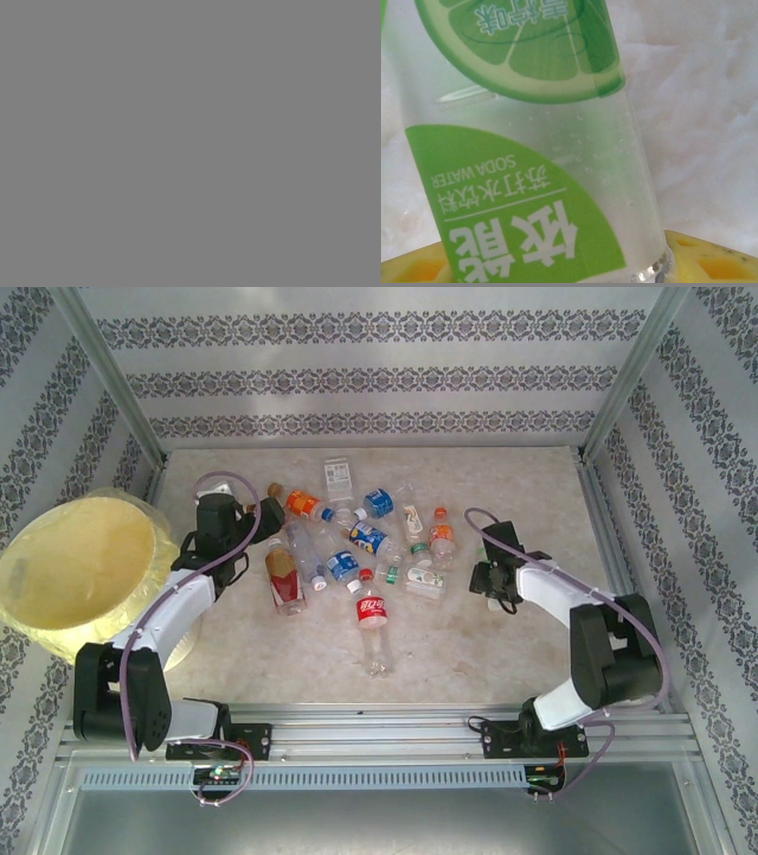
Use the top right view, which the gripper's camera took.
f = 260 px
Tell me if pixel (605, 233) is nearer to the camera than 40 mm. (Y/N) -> N.
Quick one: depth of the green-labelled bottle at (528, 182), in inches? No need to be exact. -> 2 in.
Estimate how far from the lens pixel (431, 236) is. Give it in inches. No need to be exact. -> 5 in.
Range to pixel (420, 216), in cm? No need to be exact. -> 12 cm.
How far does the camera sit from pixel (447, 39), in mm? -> 58 mm.
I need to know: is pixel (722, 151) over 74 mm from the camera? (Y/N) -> Y.
